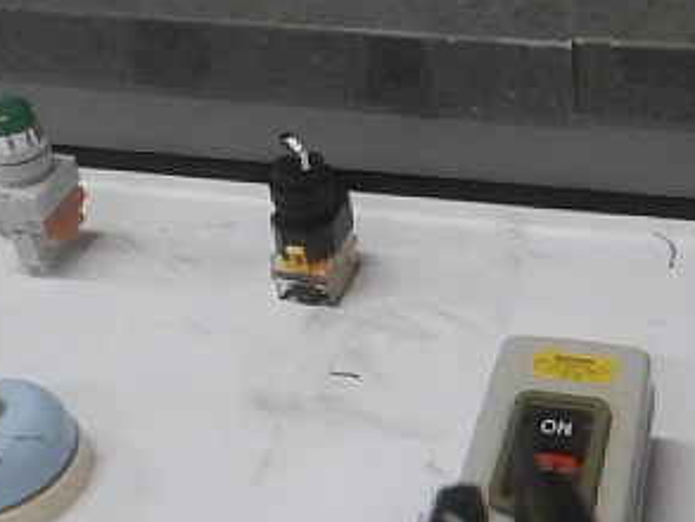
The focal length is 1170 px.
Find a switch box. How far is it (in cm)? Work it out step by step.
Position in the image: (568, 409)
Endpoints: (475, 431), (646, 458)
Size in pixels = sqrt((646 - 475)^2 + (458 - 431)^2) = 173 px
Actual size ≈ 5.7 cm
Depth = focal length * actual size / size in pixels = 1170 * 5.7 / 173 = 38.5 cm
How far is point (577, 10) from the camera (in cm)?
53.8
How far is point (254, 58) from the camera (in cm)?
55.4
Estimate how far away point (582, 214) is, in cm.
57.1
